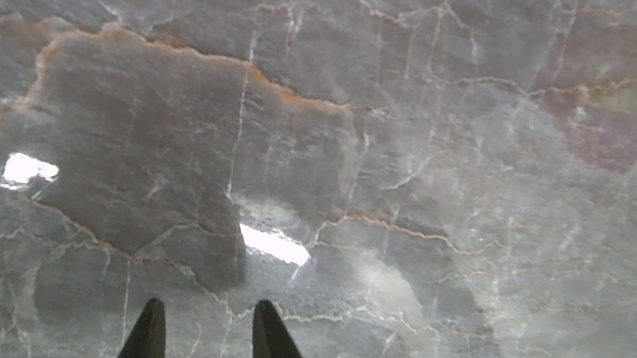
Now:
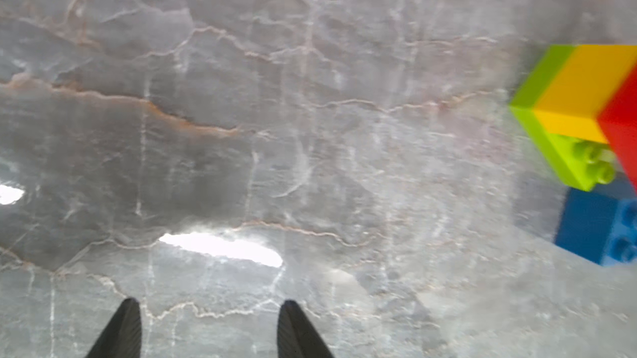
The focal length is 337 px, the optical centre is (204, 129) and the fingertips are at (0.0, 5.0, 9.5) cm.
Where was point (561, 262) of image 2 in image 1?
out of view
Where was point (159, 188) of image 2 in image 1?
[254, 169]
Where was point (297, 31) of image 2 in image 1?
out of view
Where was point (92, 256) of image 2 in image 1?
[173, 241]
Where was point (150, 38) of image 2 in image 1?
out of view
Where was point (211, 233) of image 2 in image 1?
[307, 226]
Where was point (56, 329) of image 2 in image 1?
[129, 318]
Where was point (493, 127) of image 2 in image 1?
out of view
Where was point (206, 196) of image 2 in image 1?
[305, 182]
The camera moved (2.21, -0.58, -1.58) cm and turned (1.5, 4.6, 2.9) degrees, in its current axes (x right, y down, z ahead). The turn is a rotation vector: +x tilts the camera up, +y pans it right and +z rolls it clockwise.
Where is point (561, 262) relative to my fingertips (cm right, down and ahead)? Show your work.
Match in image 1: out of view, so can't triangulate
Depth by eye ≈ 18.1 cm
Right of the camera ≈ 19.3 cm
Down from the camera ≈ 6.7 cm
Offset = (right, down, depth) - fingertips = (19.3, 6.7, 18.1) - (0.0, 5.0, 9.5) = (19.3, 1.7, 8.6) cm
Between the fingers? no
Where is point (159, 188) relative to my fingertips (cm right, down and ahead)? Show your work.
Match in image 1: (254, 169)
Lens distortion: small
With the camera's turn undone = (254, 169) rotated by (-1.5, -4.6, -2.9) degrees = (229, 176)
Disparity in x = 229 - 159 = 70 px
Pixels from centre = 229 - 204 = 25 px
Depth = (focal length * move right - pixels from centre * move ahead) / disparity = (337 * 2.21 - 25 * (-1.58)) / 70 = (744.77 - (-39.5)) / 70 = 784.27 / 70 = 11.2 cm
Right of the camera ≈ -1.5 cm
Down from the camera ≈ 1.8 cm
Offset = (right, down, depth) - fingertips = (-1.5, 1.8, 11.2) - (0.0, 5.0, 9.5) = (-1.5, -3.2, 1.7) cm
Between the fingers? no
